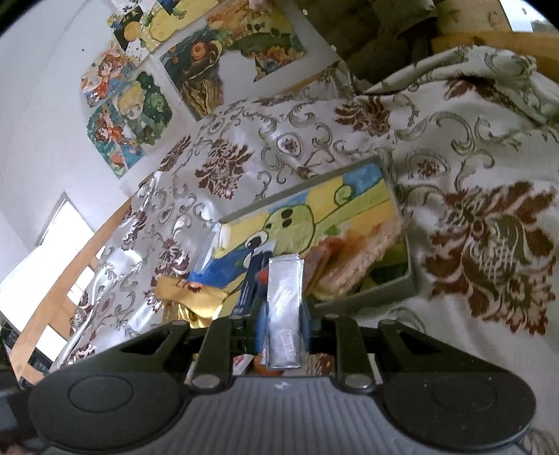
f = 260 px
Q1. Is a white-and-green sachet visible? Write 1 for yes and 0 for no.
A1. 0

Q2. Depth of the spot at (397, 149) from the viewer? [inches] Use a full sentence.
A2. The spot at (397, 149) is at a depth of 14 in.

